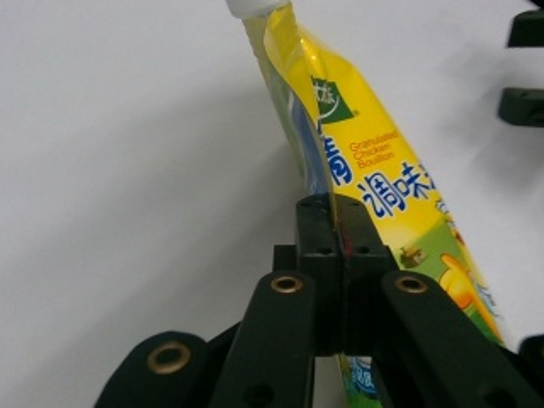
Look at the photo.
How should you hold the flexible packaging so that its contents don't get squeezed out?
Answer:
Gently but firmly, without squeezing hard.
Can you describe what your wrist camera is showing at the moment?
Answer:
My black gripper jaws are closed together around the edge of a yellow food packet with a pale cap at the top. The background is a plain, pale surface with soft shadows. Part of another black object shows at the upper right edge.
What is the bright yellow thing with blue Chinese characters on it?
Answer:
A packet of granulated chicken bouillon.
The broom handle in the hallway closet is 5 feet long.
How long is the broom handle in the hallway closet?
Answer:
The broom handle is 5 feet long.
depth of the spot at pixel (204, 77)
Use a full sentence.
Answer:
From the lens, the spot at pixel (204, 77) is about 8.6 in away.
